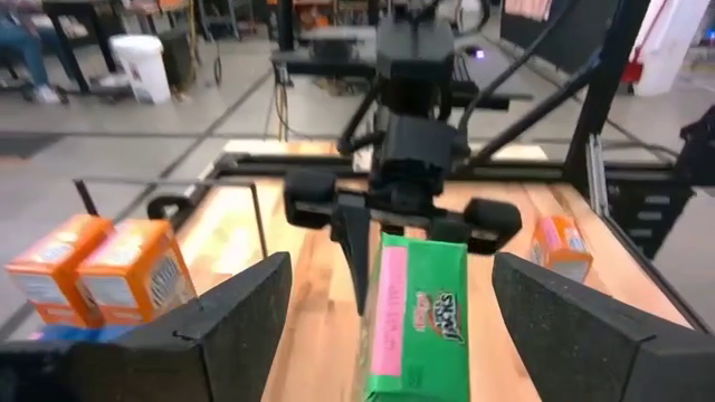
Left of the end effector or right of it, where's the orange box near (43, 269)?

Left.

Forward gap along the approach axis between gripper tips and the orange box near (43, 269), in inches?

6.3 in.

